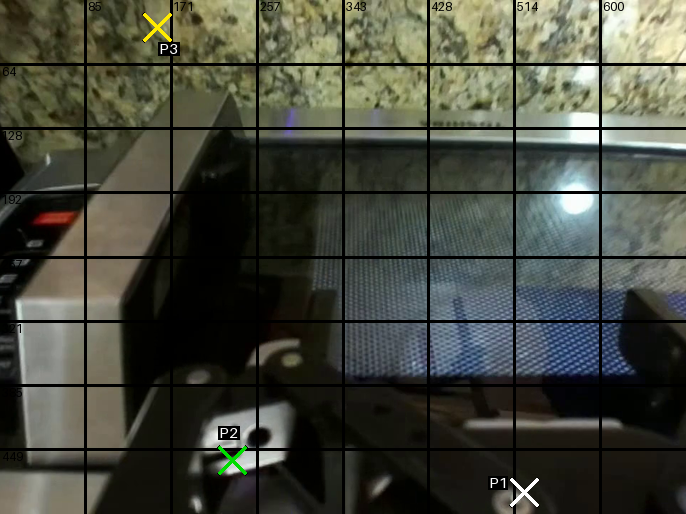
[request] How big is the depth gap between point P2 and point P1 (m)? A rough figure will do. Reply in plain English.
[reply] With point P1 set to zero depth, point P2 sits at 0.05 m.
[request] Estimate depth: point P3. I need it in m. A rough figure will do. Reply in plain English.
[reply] The distance from the camera to point P3 is 0.32 m.
